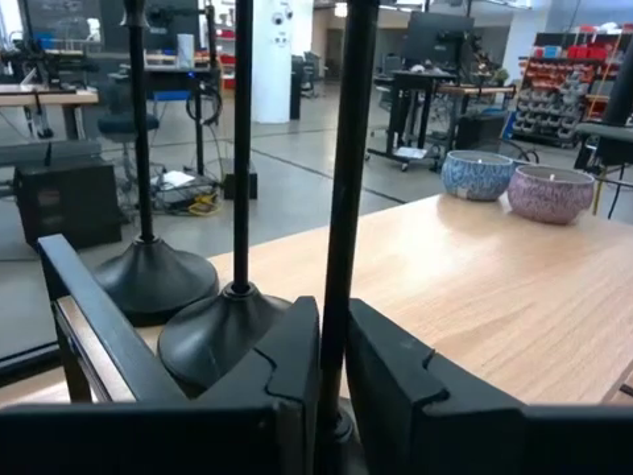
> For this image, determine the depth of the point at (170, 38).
About 354.6 centimeters.
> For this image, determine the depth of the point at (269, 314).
About 17.3 centimeters.
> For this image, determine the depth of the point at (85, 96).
About 300.1 centimeters.
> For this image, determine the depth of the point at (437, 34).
About 415.5 centimeters.
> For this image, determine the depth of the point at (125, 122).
About 353.1 centimeters.
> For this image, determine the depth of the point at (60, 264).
About 18.4 centimeters.
